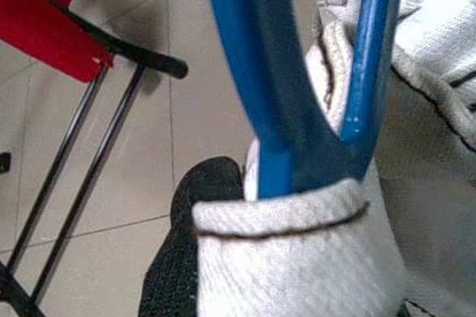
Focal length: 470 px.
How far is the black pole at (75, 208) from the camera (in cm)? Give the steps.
Real size ≈ 58.0 cm
Endpoints: (33, 301), (142, 67)
Apparent size = sqrt((142 - 33)^2 + (301 - 67)^2) = 258 px
Depth = focal length * real size / apparent size = 470 * 58.0 / 258 = 105.7 cm
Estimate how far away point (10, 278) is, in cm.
111.7
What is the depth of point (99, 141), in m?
1.070
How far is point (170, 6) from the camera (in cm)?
105.6
